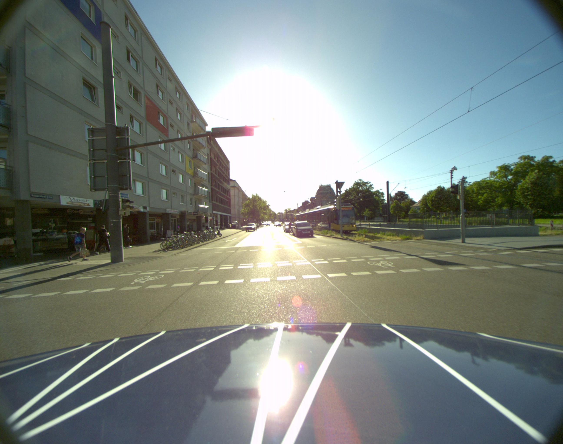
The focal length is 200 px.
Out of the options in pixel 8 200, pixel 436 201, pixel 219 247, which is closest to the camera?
pixel 8 200

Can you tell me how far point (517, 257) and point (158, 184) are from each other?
26.2m

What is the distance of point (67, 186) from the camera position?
11.3m

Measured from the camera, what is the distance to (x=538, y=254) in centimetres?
761

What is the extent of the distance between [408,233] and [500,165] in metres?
71.6

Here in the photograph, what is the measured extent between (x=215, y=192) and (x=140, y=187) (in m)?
24.8

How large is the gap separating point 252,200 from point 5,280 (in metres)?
66.0

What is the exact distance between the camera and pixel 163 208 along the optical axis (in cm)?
2151

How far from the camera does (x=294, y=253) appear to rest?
10426 millimetres

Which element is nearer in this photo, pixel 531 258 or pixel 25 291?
pixel 25 291

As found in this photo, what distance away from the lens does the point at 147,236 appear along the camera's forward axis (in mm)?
18826

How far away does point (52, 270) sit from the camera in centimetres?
889

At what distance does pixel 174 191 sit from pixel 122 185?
49.5 ft

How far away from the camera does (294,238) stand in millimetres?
19723

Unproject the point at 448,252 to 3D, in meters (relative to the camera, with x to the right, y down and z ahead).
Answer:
(7.37, 1.26, 8.80)

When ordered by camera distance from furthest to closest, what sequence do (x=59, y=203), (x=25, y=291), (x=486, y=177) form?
(x=486, y=177), (x=59, y=203), (x=25, y=291)

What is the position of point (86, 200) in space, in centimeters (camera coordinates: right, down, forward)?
(-1238, -150, 1251)

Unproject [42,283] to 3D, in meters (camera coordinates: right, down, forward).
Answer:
(-8.46, 2.10, 6.95)

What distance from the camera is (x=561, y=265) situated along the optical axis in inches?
239

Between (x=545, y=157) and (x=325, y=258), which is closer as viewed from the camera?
(x=325, y=258)

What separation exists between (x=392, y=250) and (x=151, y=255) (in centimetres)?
1385

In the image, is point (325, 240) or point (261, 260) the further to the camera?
point (325, 240)

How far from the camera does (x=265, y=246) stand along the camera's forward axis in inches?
567
